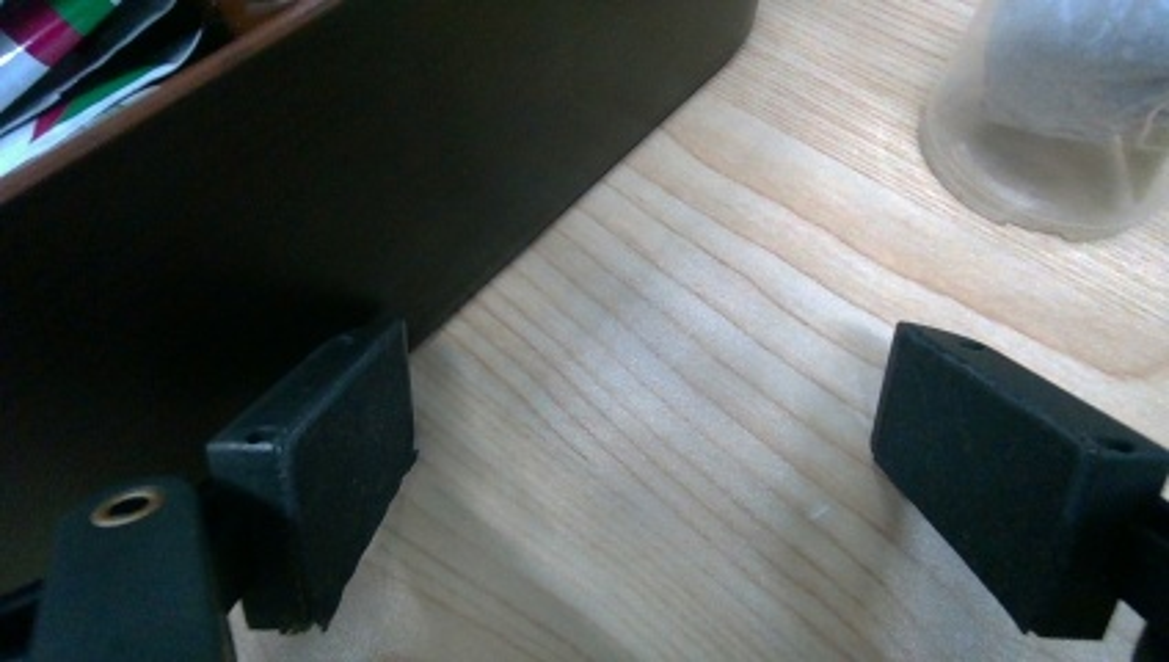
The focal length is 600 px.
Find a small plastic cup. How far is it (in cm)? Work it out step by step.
Position in the image: (1057, 172)
Endpoints: (1017, 224), (1088, 54)
Apparent size = √((1088 − 1017)² + (224 − 54)²) = 184 px
Physical size ≈ 3.5 cm
Distance from the camera = focal length × physical size ÷ apparent size = 600 × 3.5 ÷ 184 = 11.4 cm
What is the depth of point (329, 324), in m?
0.081
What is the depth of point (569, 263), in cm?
11.9
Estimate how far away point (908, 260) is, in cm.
11.9
